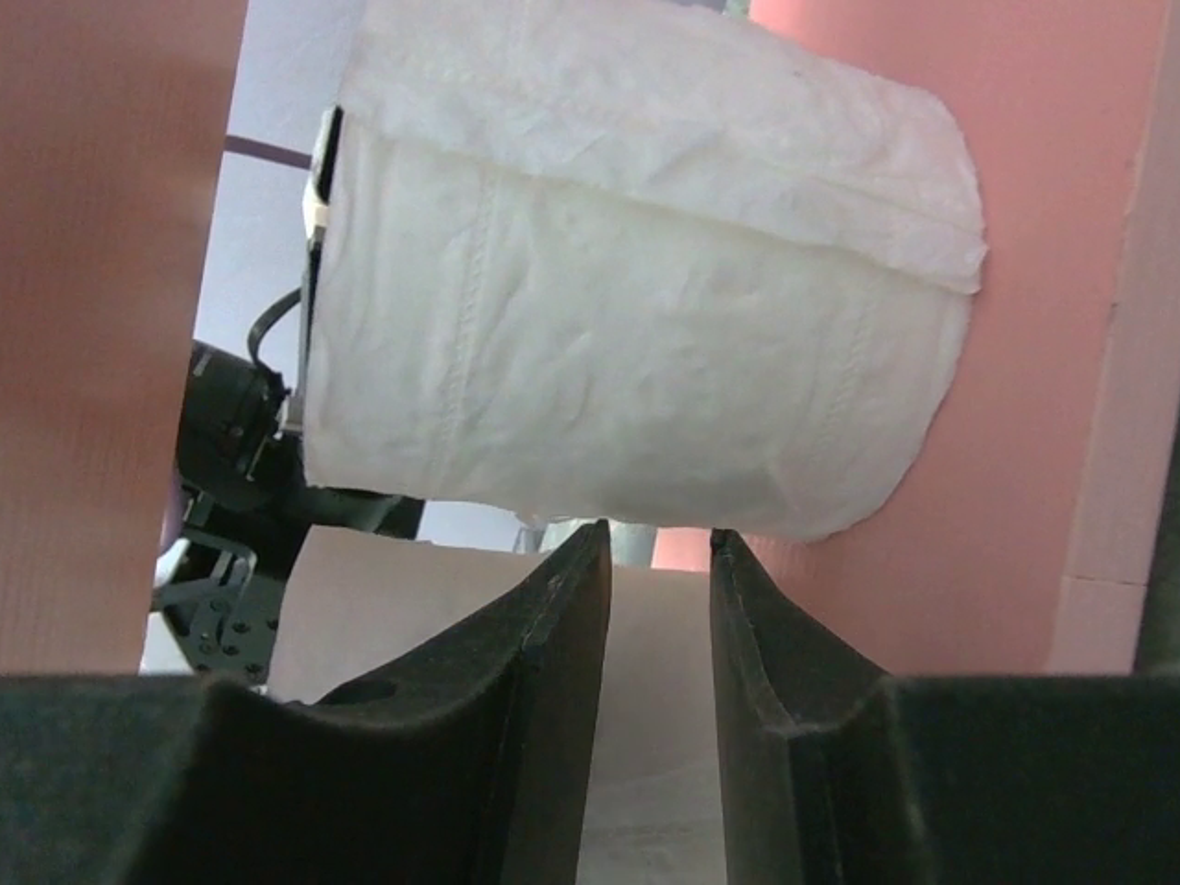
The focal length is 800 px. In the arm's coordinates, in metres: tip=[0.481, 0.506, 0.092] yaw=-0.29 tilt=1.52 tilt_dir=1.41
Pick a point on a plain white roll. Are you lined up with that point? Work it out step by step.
Plain white roll: pixel (648, 271)
Spot straight below the gripper: (672, 541)
Error right in the picture ~ 0.045 m, ignoring height (the point only appears left of the landing spot because of the viewpoint)
Error up in the picture ~ 0.021 m
Picture right, in the arm's axes = (cos(yaw), sin(yaw)) = (cos(-0.29), sin(-0.29)) = (0.958, -0.286)
Picture up, in the arm's axes = (-sin(yaw), cos(yaw)) = (0.286, 0.958)
Move = error right * picture right + error up * picture up = 0.045 * (0.958, -0.286) + 0.021 * (0.286, 0.958) = (0.049, 0.007) m
Target = tip + move = (0.481, 0.506) + (0.049, 0.007) = (0.530, 0.513) m
Distance to move = sqrt(0.049**2 + 0.007**2) = 0.049 m
Lined up (within 0.02 m)? 0.049 >= 0.02, so no
